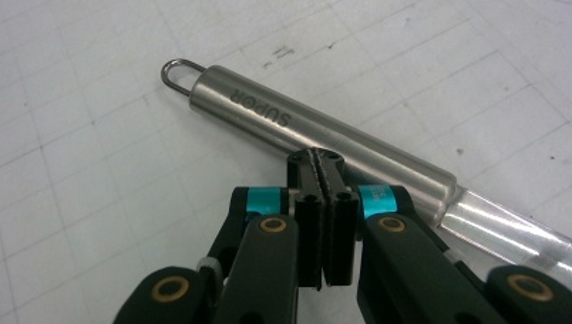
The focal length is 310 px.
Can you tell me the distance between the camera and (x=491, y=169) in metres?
0.116

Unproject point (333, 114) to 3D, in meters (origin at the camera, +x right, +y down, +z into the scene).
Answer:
(0.019, -0.020, 0.127)

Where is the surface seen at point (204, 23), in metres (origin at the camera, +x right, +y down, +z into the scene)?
(-0.039, -0.066, 0.146)

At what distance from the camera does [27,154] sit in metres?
0.130

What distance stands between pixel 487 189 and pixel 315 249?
7.8cm

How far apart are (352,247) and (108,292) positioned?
91mm

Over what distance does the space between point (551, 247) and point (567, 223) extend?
1.2 cm

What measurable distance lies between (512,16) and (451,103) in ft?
0.175

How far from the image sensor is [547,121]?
0.121 meters

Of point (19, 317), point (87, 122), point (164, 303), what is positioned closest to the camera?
point (164, 303)

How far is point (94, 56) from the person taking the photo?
0.144 metres

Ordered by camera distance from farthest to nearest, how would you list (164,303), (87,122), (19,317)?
(87,122)
(19,317)
(164,303)

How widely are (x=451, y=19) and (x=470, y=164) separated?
0.224 ft

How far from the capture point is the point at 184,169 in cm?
12.3

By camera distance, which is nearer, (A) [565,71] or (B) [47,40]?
(A) [565,71]

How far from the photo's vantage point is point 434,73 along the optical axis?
13.1cm

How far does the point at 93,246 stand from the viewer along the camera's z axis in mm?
115

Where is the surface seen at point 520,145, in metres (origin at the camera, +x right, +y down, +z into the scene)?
(0.089, -0.006, 0.119)

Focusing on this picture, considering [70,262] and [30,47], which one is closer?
[70,262]

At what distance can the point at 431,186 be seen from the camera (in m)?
0.100

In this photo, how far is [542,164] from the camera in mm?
116

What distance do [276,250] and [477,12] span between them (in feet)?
0.477

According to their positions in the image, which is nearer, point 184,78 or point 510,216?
point 510,216
